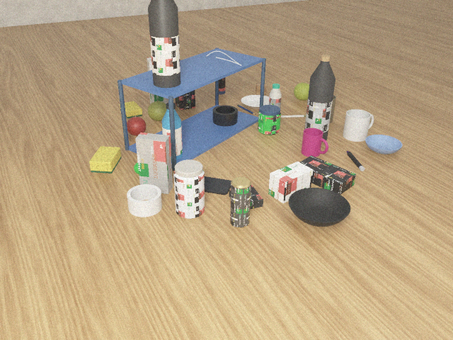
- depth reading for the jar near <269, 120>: 1.7 metres
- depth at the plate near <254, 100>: 2.0 metres
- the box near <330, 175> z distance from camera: 1.4 metres
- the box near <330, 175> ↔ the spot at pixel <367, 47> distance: 1.8 metres
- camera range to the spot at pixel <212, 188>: 1.4 metres
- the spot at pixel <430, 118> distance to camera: 1.9 metres
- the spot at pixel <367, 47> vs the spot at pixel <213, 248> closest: the spot at pixel <213, 248>
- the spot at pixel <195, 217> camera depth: 1.2 metres
